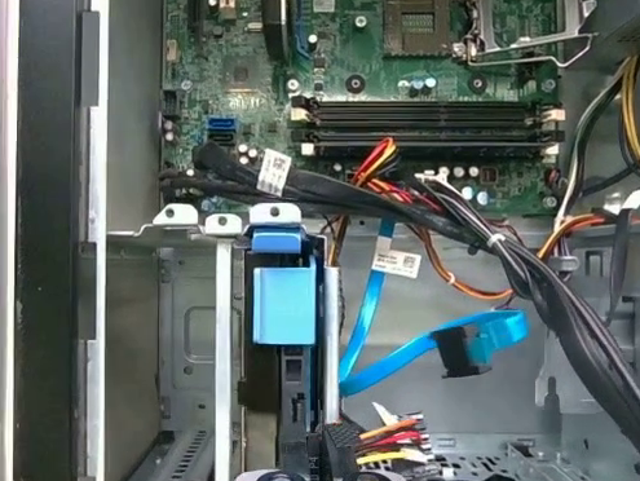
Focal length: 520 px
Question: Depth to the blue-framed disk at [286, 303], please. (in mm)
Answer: 175 millimeters.

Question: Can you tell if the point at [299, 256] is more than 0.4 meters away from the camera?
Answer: No.

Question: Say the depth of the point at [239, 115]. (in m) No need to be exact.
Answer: 0.32 meters.

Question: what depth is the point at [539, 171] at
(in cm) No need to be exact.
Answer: 32 centimeters.

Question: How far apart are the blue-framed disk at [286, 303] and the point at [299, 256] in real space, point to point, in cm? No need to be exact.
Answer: 2 centimeters.

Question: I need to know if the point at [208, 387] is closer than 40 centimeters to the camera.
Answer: Yes.

